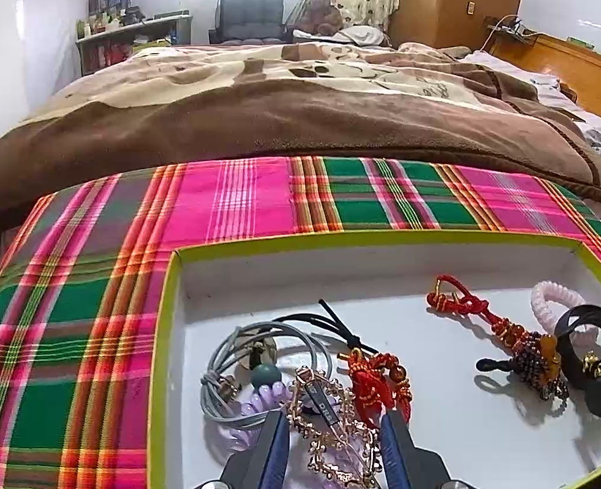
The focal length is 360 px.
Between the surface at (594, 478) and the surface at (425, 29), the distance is 2448 mm.
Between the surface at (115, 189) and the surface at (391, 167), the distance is 258 mm.
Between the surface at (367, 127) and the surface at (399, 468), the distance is 646 mm.
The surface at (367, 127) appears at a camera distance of 651 mm.
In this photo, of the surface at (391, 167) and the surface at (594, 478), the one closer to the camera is the surface at (594, 478).
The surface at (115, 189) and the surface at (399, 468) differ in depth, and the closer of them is the surface at (399, 468).
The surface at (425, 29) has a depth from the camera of 1917 mm.
